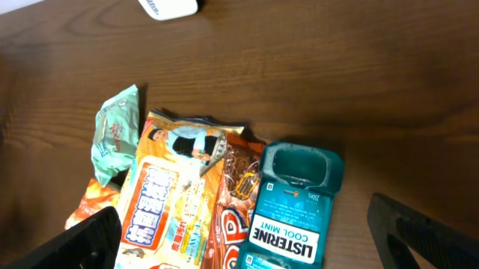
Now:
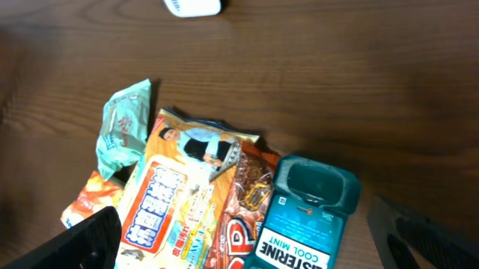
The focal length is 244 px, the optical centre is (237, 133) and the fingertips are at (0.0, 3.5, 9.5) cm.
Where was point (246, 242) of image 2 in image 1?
[240, 230]
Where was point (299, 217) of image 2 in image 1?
[286, 200]
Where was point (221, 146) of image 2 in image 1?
[207, 141]
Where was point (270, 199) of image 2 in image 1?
[259, 187]
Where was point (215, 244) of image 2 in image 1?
[212, 236]
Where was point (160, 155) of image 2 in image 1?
[150, 155]
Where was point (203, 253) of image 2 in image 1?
[202, 245]
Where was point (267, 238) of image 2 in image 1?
[259, 224]
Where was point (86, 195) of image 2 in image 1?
[86, 202]
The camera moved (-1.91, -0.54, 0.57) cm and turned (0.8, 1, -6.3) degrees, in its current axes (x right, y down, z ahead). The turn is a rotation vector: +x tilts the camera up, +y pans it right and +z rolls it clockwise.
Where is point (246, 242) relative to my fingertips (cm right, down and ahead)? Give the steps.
Match in image 1: (240, 230)
Lens distortion: small
Corrected for the turn = (240, 230) rotated by (-0.8, -1, 6.3) degrees = (225, 233)
Shift in x = 225 − 246 = -21 px
Pixels from centre = 225 − 237 = -12 px
Depth = (focal length × move right − pixels from centre × move ahead) ÷ shift = (244 × (-1.91) − (-12) × 0.57) ÷ (-21) = (-466.04 − (-6.84)) ÷ (-21) = -459.2 ÷ (-21) = 21.9 cm
Right of the camera = (x − centre x) × depth ÷ focal length = (246 − 237) × 21.9 ÷ 244 = 0.8 cm
Down from the camera = (y − centre y) × depth ÷ focal length = (242 − 133) × 21.9 ÷ 244 = 9.8 cm
Offset = (right, down, depth) − fingertips = (0.8, 9.8, 21.9) − (0.0, 3.5, 9.5) = (0.8, 6.3, 12.4) cm
If I closed now, would that point be between the fingertips? no
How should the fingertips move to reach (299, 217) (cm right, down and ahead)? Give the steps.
Match in image 1: (286, 200)
Lens distortion: small
Corrected for the turn = (286, 200) rotated by (-0.8, -1, 6.3) degrees = (274, 208)
Shift in x = 274 − 299 = -25 px
Pixels from centre = 274 − 237 = 37 px
Depth = (focal length × move right − pixels from centre × move ahead) ÷ shift = (244 × (-1.91) − 37 × 0.57) ÷ (-25) = (-466.04 − 21.09) ÷ (-25) = -487.13 ÷ (-25) = 19.5 cm
Right of the camera = (x − centre x) × depth ÷ focal length = (299 − 237) × 19.5 ÷ 244 = 5.0 cm
Down from the camera = (y − centre y) × depth ÷ focal length = (217 − 133) × 19.5 ÷ 244 = 6.7 cm
Offset = (right, down, depth) − fingertips = (5.0, 6.7, 19.5) − (0.0, 3.5, 9.5) = (5.0, 3.2, 10.0) cm
If I closed now, would that point be between the fingertips? no
